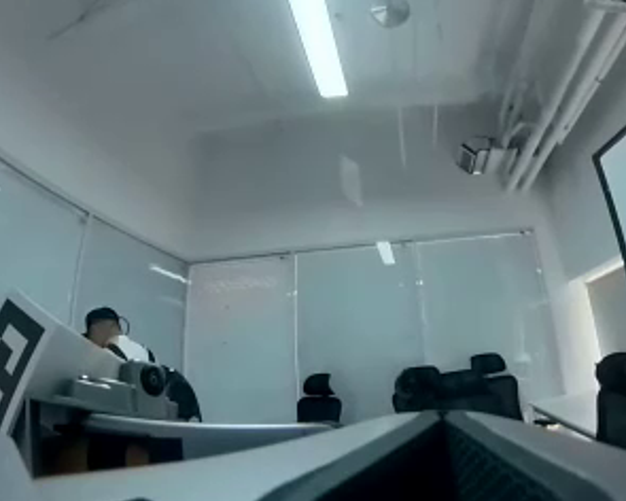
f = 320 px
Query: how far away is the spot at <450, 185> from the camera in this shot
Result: roughly 299.6 cm
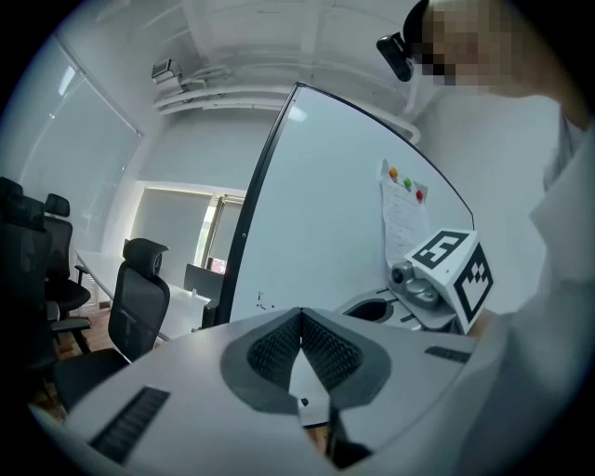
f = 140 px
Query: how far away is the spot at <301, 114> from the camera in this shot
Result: roughly 25.9 cm
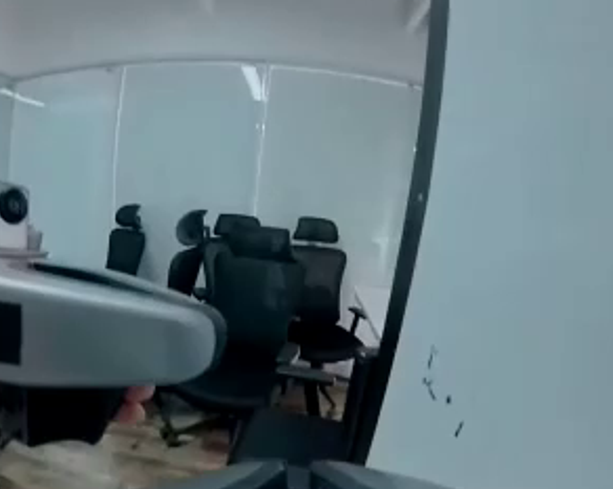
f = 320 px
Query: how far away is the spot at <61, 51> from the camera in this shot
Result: roughly 224.9 cm
